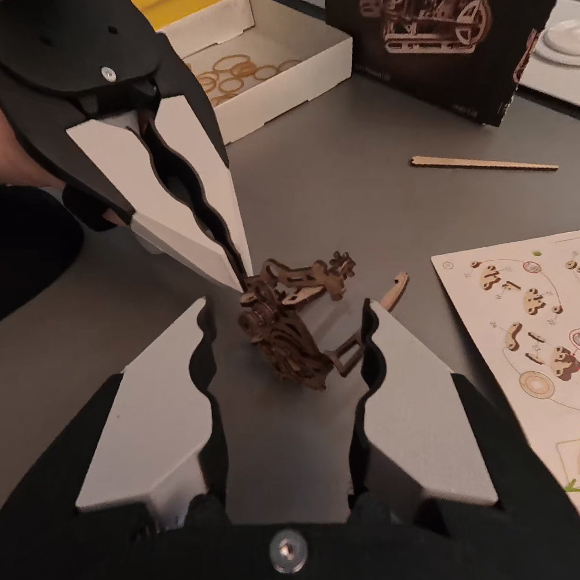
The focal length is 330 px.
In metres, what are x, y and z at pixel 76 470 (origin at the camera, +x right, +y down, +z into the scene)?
(-0.043, 0.037, 0.062)

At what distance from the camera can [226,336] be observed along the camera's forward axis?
0.681 ft

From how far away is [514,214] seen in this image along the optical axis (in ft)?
0.77

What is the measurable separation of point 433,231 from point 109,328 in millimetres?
235

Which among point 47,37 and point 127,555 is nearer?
point 127,555

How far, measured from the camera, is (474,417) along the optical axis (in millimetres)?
73

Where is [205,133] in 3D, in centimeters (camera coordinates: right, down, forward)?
(-4.4, -8.1, 18.2)

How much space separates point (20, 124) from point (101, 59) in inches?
1.87

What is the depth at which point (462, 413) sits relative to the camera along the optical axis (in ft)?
0.24

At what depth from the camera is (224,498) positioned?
0.504 feet

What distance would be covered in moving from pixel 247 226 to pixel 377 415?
20.7cm

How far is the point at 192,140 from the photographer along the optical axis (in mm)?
177

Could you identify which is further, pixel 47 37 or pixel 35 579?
pixel 47 37

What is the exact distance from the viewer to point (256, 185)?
0.28 meters

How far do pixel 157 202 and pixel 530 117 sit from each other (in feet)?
1.03

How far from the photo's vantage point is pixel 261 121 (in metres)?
0.33

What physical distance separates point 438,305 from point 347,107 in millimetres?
227

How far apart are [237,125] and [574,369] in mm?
310

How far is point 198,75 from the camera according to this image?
1.302ft

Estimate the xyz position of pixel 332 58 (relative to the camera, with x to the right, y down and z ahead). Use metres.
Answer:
(0.041, -0.215, 0.334)
